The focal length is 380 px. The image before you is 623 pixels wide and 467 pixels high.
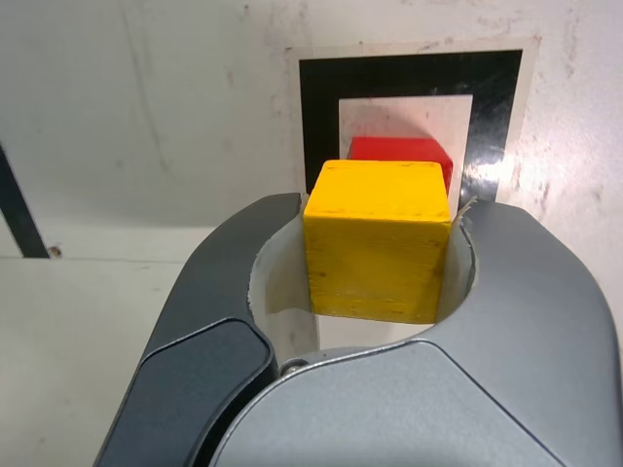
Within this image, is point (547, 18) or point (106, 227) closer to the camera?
point (547, 18)

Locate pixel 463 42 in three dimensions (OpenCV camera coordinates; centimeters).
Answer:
(6.7, -8.3, 16.3)

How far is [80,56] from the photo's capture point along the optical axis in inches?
7.22

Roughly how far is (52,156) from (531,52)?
246 mm

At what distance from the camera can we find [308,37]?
0.554ft

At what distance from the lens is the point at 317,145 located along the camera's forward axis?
191 mm

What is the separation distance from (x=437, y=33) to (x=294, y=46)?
63mm

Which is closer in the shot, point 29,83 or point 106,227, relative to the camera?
point 29,83

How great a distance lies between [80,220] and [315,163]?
0.484 ft

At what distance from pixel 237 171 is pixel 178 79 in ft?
0.172

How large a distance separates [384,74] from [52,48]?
161 mm

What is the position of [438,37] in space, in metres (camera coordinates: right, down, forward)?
(0.056, -0.085, 0.163)

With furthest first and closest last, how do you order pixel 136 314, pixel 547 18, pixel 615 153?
pixel 136 314
pixel 615 153
pixel 547 18

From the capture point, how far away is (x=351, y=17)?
16.4cm

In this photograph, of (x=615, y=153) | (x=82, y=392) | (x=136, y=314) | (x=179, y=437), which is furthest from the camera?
(x=82, y=392)

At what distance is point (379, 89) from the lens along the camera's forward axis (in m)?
0.176

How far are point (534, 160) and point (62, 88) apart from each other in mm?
238

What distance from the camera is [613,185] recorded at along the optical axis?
184 millimetres

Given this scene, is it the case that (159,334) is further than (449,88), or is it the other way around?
(449,88)

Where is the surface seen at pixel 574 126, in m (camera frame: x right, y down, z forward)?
(0.123, -0.049, 0.174)

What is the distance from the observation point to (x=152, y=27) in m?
0.174

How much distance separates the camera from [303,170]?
0.649ft

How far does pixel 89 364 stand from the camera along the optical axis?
0.288 m
